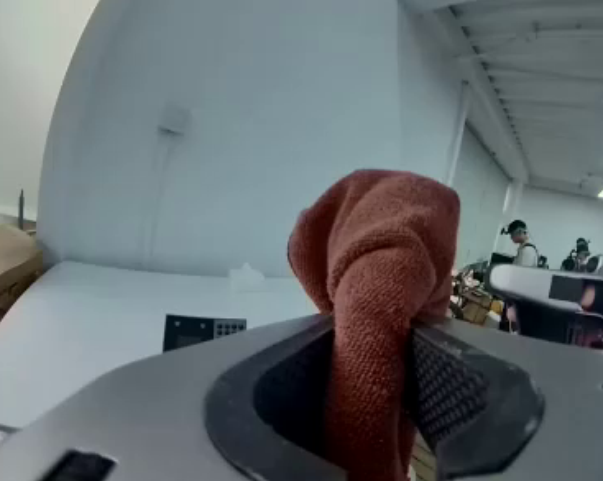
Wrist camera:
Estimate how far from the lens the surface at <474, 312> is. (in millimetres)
2420mm, roughly.
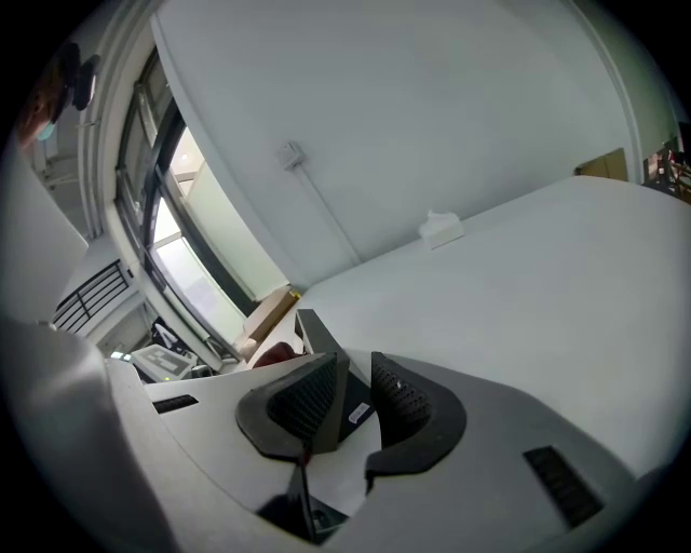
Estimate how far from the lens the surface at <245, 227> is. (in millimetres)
1144mm, roughly.
